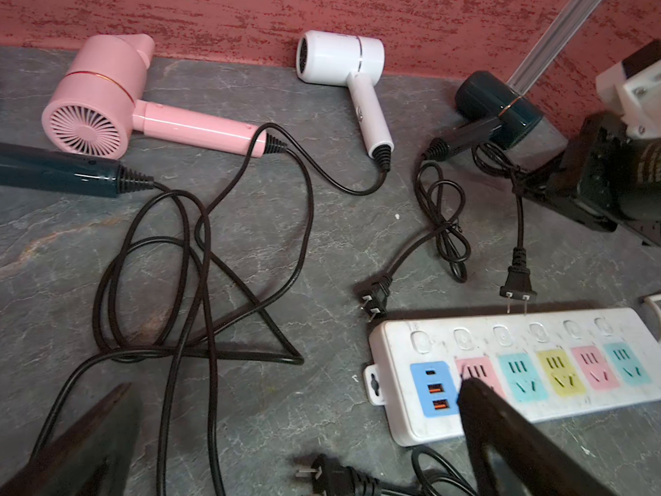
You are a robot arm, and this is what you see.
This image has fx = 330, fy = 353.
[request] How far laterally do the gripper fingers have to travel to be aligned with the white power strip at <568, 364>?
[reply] 23.4cm to the right
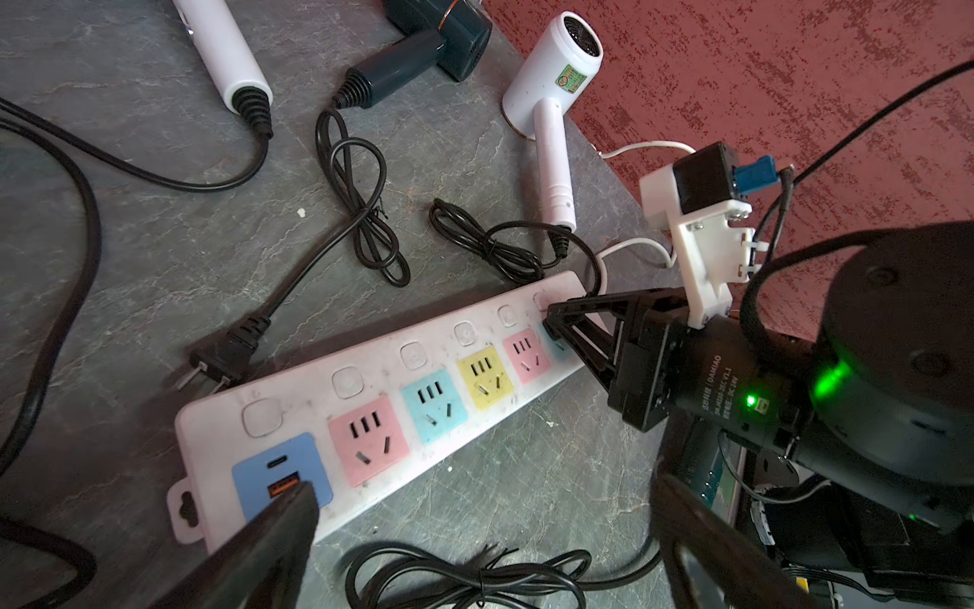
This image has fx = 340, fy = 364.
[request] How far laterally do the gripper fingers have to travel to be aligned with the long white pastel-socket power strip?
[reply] 6.8cm to the left
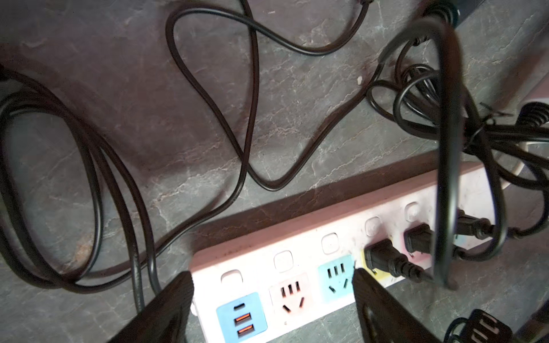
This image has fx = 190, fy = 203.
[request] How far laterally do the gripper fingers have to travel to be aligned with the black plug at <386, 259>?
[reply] 9.1cm to the right
